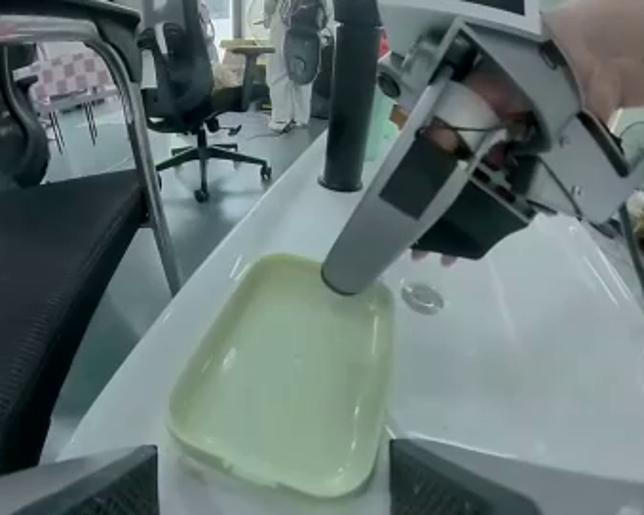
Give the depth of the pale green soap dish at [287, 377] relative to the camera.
I'd say 124 mm.
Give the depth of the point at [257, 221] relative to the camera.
I'd say 213 mm.
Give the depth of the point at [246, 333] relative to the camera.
I'd say 129 mm.
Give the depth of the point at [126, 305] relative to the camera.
I'd say 748 mm.
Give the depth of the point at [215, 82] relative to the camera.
I'd say 1044 mm.
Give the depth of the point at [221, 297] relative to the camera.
I'd say 151 mm.
